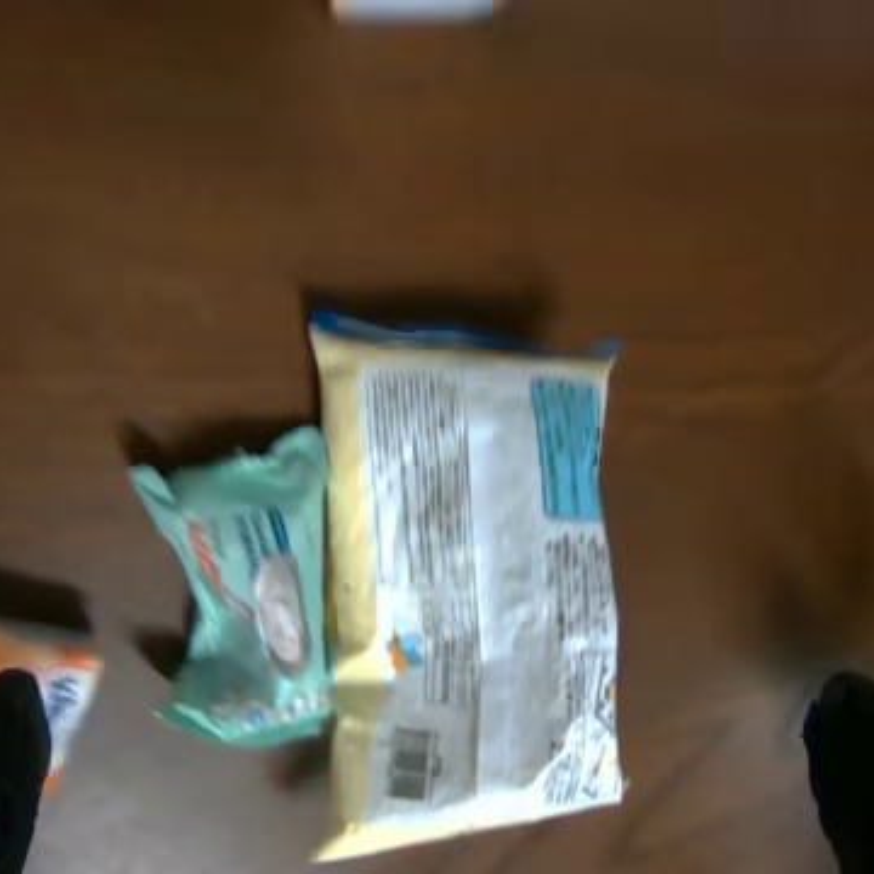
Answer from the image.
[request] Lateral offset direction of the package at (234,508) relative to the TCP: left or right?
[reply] left
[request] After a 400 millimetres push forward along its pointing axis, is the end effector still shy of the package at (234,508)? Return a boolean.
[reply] false
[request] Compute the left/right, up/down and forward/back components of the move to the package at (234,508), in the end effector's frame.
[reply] 65 millimetres left, 73 millimetres down, 169 millimetres forward
